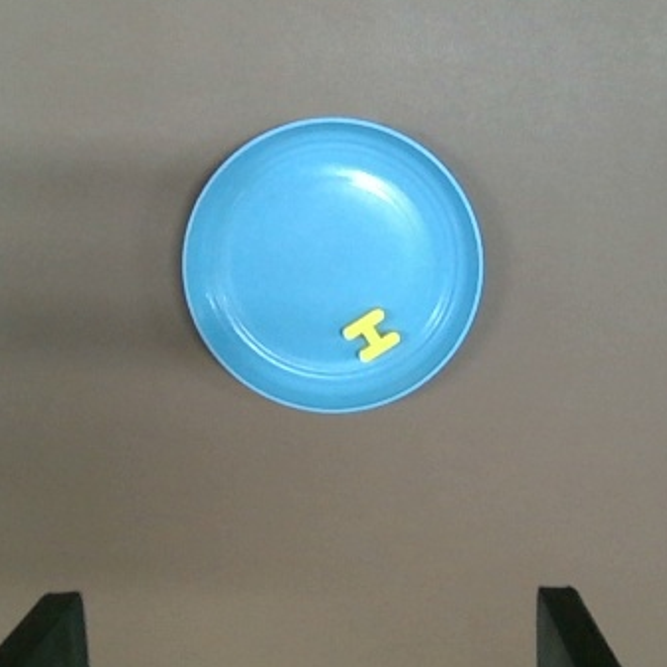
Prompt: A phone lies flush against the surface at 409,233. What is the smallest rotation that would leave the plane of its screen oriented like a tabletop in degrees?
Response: 3 degrees.

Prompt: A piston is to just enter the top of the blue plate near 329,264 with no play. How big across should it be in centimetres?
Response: 18.6 centimeters.

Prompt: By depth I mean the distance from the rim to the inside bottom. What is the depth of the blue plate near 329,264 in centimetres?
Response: 1.7 centimeters.

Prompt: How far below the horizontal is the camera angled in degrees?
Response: 74 degrees.

